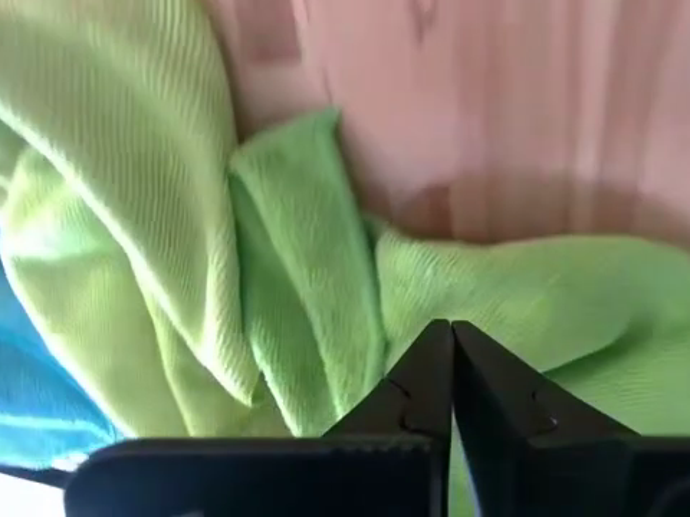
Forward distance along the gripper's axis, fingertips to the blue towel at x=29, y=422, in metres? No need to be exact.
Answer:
0.11
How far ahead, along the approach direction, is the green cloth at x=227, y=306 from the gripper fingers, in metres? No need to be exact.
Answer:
0.05
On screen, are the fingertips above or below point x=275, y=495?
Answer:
above
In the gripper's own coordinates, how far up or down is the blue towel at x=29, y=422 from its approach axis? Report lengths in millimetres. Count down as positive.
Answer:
114
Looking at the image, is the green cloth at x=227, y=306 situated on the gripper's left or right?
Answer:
left
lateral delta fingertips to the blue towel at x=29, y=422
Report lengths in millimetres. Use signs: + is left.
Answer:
222
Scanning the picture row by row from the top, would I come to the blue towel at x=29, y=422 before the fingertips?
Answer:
no
